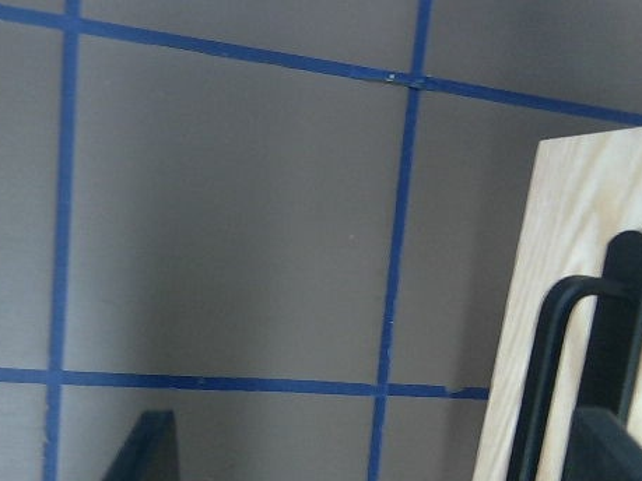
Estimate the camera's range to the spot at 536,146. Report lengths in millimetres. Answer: 518 mm.
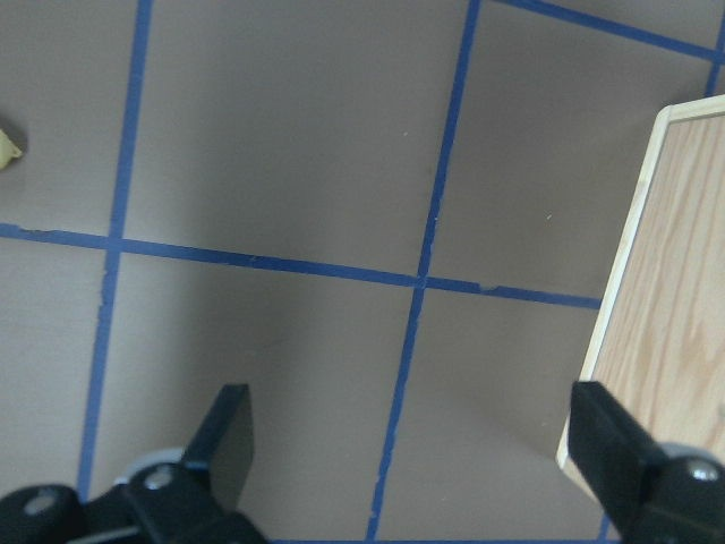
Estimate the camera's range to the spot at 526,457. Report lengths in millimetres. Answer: 494 mm.
